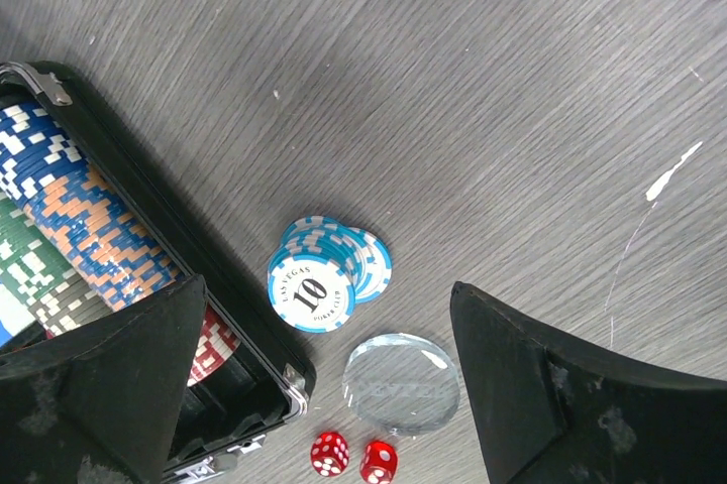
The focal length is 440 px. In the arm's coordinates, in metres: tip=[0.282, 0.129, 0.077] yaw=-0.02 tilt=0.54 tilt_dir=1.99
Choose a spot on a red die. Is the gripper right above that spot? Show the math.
Red die: pixel (329, 451)
Going straight down, the gripper lands at: (357, 234)
Offset right in the picture ~ -0.012 m
Offset up in the picture ~ -0.139 m
Picture right, in the arm's axes = (cos(yaw), sin(yaw)) = (cos(-0.02), sin(-0.02)) = (1.000, -0.020)
Picture up, in the arm's axes = (-sin(yaw), cos(yaw)) = (0.020, 1.000)
Move = offset right * picture right + offset up * picture up = -0.012 * (1.000, -0.020) + (-0.139) * (0.020, 1.000) = (-0.015, -0.139) m
Goal = tip + move = (0.282, 0.129) + (-0.015, -0.139) = (0.267, -0.010) m
Length of the move = sqrt((-0.015)**2 + (-0.139)**2) = 0.140 m
Lined up (within 0.02 m)? 0.140 >= 0.02, so no
